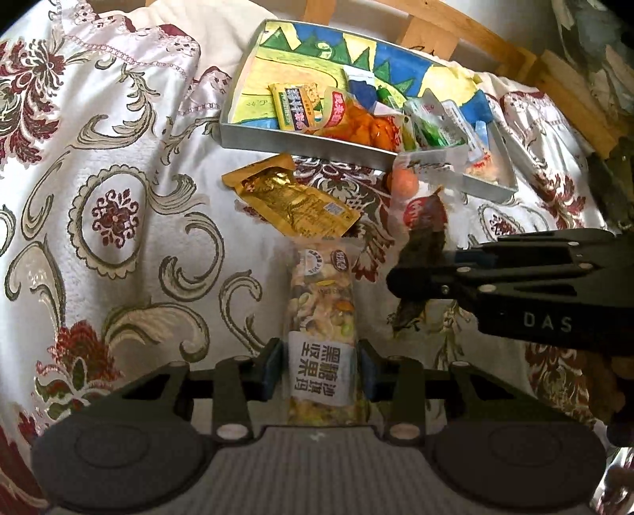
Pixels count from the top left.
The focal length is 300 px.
What distance is pixel x=163, y=270 from the camera at?
A. 0.18 meters B. 0.05 meters C. 0.09 meters D. 0.02 meters
A. 0.18 meters
Depth estimate for the tray seen at x=300, y=143, please.
A. 0.43 meters B. 0.26 meters C. 0.15 meters
B. 0.26 meters
How far does the gold pouch seen at x=293, y=200 lie from the point of view of this shot?
A. 0.23 meters B. 0.41 meters
A. 0.23 meters
Pixel x=376, y=374 — depth?
A. 0.10 meters B. 0.15 meters
A. 0.10 meters
What's the camera's distance to the floral bedspread seen at x=118, y=221?
A. 0.16 meters B. 0.10 meters
A. 0.16 meters
What's the distance to pixel x=250, y=370 from the camera position?
A. 0.10 meters B. 0.02 meters C. 0.03 meters D. 0.05 meters
A. 0.10 meters
Ranking pixel x=458, y=351 and pixel x=269, y=494 by distance from the camera, which comes out farther?
A. pixel x=458, y=351 B. pixel x=269, y=494
A. pixel x=458, y=351
